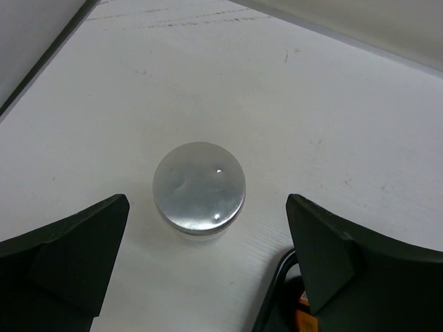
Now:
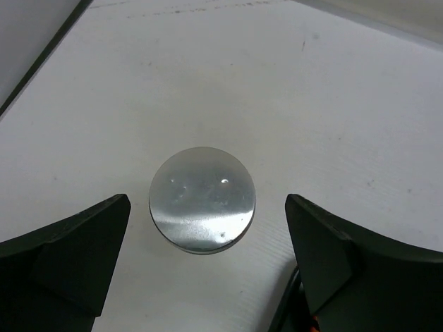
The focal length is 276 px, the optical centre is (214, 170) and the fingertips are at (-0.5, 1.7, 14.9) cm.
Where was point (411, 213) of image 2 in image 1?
[385, 208]
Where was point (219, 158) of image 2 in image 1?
[215, 152]
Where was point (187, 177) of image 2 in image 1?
[187, 168]
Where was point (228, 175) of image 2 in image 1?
[222, 166]
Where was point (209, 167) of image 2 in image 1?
[206, 159]
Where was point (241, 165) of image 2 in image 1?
[234, 158]
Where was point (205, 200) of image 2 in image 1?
[202, 188]
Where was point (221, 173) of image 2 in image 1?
[216, 164]
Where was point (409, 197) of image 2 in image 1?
[382, 195]
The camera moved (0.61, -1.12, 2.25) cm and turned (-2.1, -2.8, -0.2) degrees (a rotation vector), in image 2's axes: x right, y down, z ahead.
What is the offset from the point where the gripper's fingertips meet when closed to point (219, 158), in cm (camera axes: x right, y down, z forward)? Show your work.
Same point in image 1: (215, 152)
Lens distortion: small
Without the rotation = (215, 152) rotated by (2.1, 2.8, 0.2) degrees = (229, 142)
Parallax in y = 142 - 158 = -16 px
Pixels from centre = 142 - 170 = -28 px
Depth = (focal length · move down - pixels from centre · move ahead) / parallax = (276 · (-1.12) - (-28) · 2.25) / (-16) = (-309.12 - (-63)) / (-16) = -246.12 / (-16) = 15.4 cm
Right of the camera = (x - centre x) · depth / focal length = (219 - 214) · 15.4 / 276 = 0.3 cm
Down from the camera = (y - centre y) · depth / focal length = (158 - 170) · 15.4 / 276 = -0.7 cm
From the fingertips = (right, down, depth) - fingertips = (0.3, -0.7, 15.4) - (-0.5, 1.7, 14.9) = (0.8, -2.4, 0.5) cm
Between the fingers? no
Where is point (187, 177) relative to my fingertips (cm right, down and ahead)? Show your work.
Same point in image 1: (187, 168)
Lens distortion: small
Without the rotation = (187, 168) rotated by (2.1, 2.8, 0.2) degrees = (201, 158)
Parallax in y = 158 - 177 = -19 px
Pixels from centre = 158 - 170 = -12 px
Depth = (focal length · move down - pixels from centre · move ahead) / parallax = (276 · (-1.12) - (-12) · 2.25) / (-19) = (-309.12 - (-27)) / (-19) = -282.12 / (-19) = 14.8 cm
Right of the camera = (x - centre x) · depth / focal length = (187 - 214) · 14.8 / 276 = -1.4 cm
Down from the camera = (y - centre y) · depth / focal length = (177 - 170) · 14.8 / 276 = 0.4 cm
From the fingertips = (right, down, depth) - fingertips = (-1.4, 0.4, 14.8) - (-0.5, 1.7, 14.9) = (-0.9, -1.3, -0.1) cm
Between the fingers? maybe
